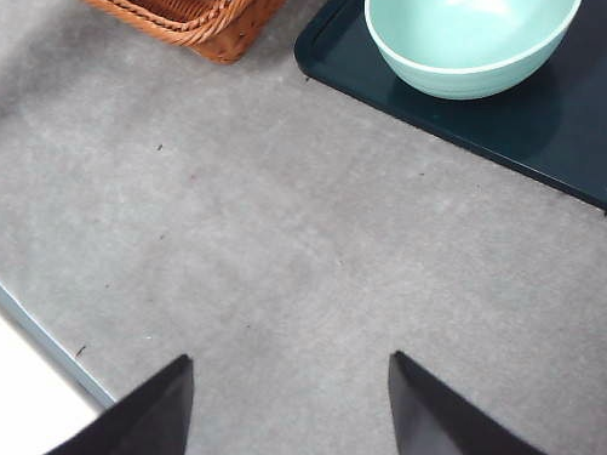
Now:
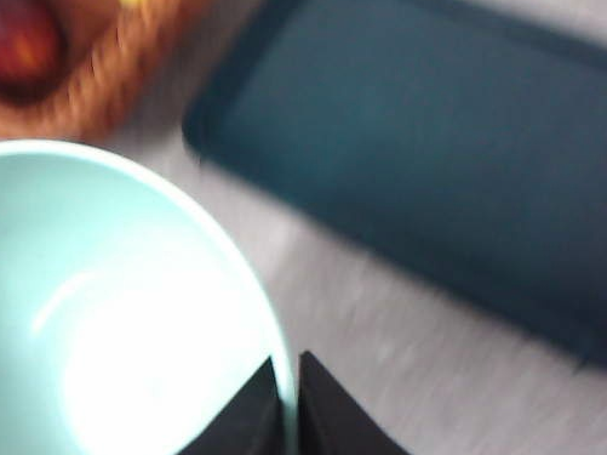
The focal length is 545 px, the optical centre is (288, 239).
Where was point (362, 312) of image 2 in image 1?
[428, 175]
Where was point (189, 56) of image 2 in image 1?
[302, 2]
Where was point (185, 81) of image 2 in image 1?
[298, 20]
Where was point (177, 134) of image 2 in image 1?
[289, 59]
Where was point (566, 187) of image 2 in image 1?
[603, 80]
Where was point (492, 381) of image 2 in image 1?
[531, 221]
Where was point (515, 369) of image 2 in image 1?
[551, 212]
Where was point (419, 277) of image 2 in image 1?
[476, 146]
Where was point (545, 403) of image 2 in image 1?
[575, 236]
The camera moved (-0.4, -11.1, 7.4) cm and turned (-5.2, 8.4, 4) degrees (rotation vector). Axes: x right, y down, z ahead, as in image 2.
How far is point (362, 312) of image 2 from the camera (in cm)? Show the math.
Match in image 1: (428, 175)
Lens distortion: small
Without the rotation = (428, 175) rotated by (5.2, -8.4, -4) degrees = (340, 120)
Disparity in y = 120 - 312 = -192 px
Pixels from centre = 120 - 239 = -119 px
Depth = (focal length × move down - pixels from centre × move ahead) / disparity = (545 × (-11.1) - (-119) × 7.4) / (-192) = (-6049.5 - (-880.6)) / (-192) = -5168.9 / (-192) = 26.9 cm
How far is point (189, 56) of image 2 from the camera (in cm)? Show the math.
Match in image 1: (302, 2)
Lens distortion: small
Without the rotation = (302, 2) rotated by (5.2, -8.4, -4) degrees = (201, -60)
Disparity in y = -60 - 56 = -116 px
Pixels from centre = -60 - 239 = -299 px
Depth = (focal length × move down - pixels from centre × move ahead) / disparity = (545 × (-11.1) - (-299) × 7.4) / (-116) = (-6049.5 - (-2212.6)) / (-116) = -3836.9 / (-116) = 33.1 cm
